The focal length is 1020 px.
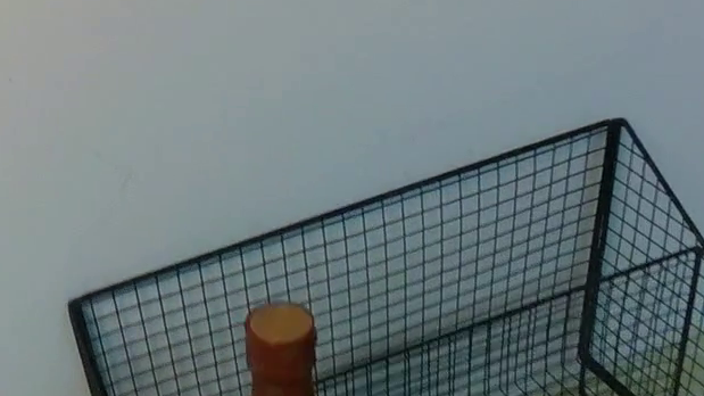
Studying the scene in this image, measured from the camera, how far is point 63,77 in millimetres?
470

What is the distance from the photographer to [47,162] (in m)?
0.488

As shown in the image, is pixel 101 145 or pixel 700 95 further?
pixel 700 95

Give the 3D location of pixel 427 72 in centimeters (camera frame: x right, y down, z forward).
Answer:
(3.9, -6.7, 57.5)

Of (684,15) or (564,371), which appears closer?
(684,15)

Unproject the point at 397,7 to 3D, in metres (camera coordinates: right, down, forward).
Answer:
(0.022, -0.096, 0.542)

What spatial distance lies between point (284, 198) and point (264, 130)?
48mm

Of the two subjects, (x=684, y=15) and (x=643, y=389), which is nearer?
(x=684, y=15)

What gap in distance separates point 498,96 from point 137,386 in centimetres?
26.8

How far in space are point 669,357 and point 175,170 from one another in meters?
0.444

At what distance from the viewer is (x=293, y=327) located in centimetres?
45.0

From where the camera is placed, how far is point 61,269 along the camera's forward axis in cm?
52.4

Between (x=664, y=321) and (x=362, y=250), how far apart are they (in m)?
0.283

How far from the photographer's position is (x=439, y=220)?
0.640m

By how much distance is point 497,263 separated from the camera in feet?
2.253

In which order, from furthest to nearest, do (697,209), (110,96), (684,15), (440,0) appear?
1. (697,209)
2. (684,15)
3. (440,0)
4. (110,96)

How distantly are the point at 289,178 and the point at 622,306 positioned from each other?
31.1 centimetres

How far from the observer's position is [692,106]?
692mm

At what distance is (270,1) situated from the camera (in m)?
0.503

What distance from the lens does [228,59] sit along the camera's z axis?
1.670 feet

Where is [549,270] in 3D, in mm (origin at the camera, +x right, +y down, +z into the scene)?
(132, 50, 714)

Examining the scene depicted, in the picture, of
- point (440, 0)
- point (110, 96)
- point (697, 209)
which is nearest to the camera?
point (110, 96)

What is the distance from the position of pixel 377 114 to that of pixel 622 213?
0.728 feet
